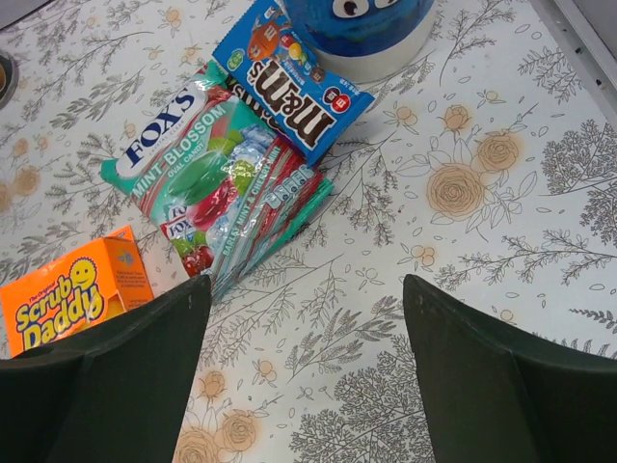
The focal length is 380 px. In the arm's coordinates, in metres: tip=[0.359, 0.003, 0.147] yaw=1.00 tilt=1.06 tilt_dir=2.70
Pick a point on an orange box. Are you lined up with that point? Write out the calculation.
Orange box: pixel (97, 282)
Going straight down, the gripper lands at: (350, 293)
Gap right in the picture ≈ -0.182 m
Gap up in the picture ≈ 0.007 m
Picture right, in the arm's axes = (cos(yaw), sin(yaw)) = (cos(1.00), sin(1.00)) = (0.540, 0.841)
Picture up, in the arm's axes = (-sin(yaw), cos(yaw)) = (-0.841, 0.540)
Move = gap right × picture right + gap up × picture up = -0.182 × (0.540, 0.841) + 0.007 × (-0.841, 0.540) = (-0.104, -0.149) m
New position = tip + move = (0.359, 0.003) + (-0.104, -0.149) = (0.255, -0.146) m
Length of the move = √((-0.104)² + (-0.149)²) = 0.182 m
Lined up (within 0.02 m)? 0.182 ≥ 0.02, so no
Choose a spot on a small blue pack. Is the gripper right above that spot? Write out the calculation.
Small blue pack: pixel (311, 101)
Going straight down, the gripper lands at: (350, 293)
Gap right in the picture ≈ -0.020 m
Gap up in the picture ≈ 0.135 m
Picture right, in the arm's axes = (cos(yaw), sin(yaw)) = (cos(1.00), sin(1.00)) = (0.540, 0.841)
Picture up, in the arm's axes = (-sin(yaw), cos(yaw)) = (-0.841, 0.540)
Move = gap right × picture right + gap up × picture up = -0.020 × (0.540, 0.841) + 0.135 × (-0.841, 0.540) = (-0.124, 0.056) m
New position = tip + move = (0.359, 0.003) + (-0.124, 0.056) = (0.235, 0.059) m
Length of the move = √((-0.124)² + 0.056²) = 0.136 m
Lined up (within 0.02 m)? 0.136 ≥ 0.02, so no
